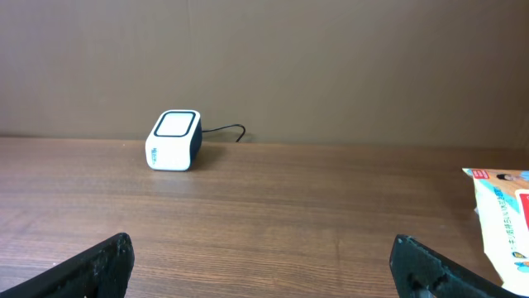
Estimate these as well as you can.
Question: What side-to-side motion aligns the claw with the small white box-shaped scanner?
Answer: 168 mm to the left

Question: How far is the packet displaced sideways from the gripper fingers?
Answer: 324 mm to the right

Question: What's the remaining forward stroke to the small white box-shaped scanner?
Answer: ~388 mm

